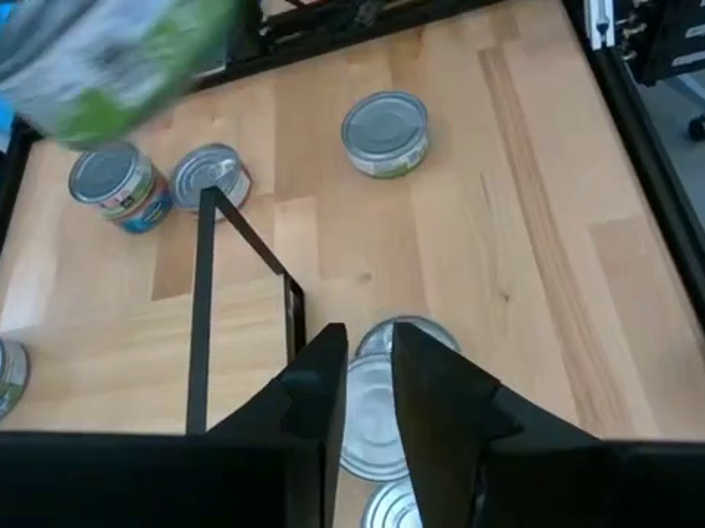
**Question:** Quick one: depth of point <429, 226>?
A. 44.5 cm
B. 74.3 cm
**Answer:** A. 44.5 cm

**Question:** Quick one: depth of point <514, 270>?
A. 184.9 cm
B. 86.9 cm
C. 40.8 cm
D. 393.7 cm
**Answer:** C. 40.8 cm

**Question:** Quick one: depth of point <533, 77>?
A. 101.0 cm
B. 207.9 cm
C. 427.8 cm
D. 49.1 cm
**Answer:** D. 49.1 cm

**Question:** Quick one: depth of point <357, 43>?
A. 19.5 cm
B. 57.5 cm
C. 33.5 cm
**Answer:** B. 57.5 cm

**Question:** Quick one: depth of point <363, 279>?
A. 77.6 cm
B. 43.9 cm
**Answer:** B. 43.9 cm

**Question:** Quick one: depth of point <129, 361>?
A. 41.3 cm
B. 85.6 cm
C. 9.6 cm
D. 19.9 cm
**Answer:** A. 41.3 cm

